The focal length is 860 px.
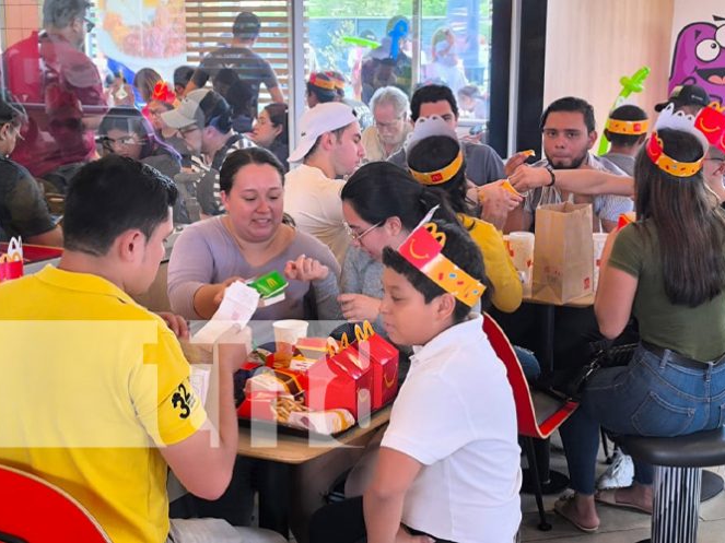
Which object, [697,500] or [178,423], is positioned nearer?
[178,423]

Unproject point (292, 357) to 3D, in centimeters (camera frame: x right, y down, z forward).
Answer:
(-19, 23, 230)

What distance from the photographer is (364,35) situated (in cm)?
573

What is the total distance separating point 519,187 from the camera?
3.56m

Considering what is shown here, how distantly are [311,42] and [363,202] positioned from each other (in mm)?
3148

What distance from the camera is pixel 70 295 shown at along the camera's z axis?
1.54m

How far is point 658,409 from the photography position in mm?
2605

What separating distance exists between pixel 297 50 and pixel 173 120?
3.38 ft

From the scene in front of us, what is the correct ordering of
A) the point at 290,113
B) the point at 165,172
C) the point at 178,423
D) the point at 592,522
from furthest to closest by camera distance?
the point at 290,113
the point at 165,172
the point at 592,522
the point at 178,423

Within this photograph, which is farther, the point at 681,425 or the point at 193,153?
the point at 193,153

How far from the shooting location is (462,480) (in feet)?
5.72

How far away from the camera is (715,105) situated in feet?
11.3

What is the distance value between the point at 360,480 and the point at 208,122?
10.2 feet

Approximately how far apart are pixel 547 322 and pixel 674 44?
3281 millimetres

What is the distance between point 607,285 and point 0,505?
1.86m

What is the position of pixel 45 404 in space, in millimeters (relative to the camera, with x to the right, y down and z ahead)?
(-567, 238, 1526)

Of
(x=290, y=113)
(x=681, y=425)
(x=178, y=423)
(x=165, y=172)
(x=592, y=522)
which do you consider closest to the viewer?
(x=178, y=423)

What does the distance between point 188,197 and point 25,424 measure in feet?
10.4

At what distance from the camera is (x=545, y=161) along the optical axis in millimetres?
4075

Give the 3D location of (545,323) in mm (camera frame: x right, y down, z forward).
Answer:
(728, 209, 3414)

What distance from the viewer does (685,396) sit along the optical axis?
2607 millimetres

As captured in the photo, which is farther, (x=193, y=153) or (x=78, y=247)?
(x=193, y=153)

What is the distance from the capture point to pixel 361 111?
18.6 feet
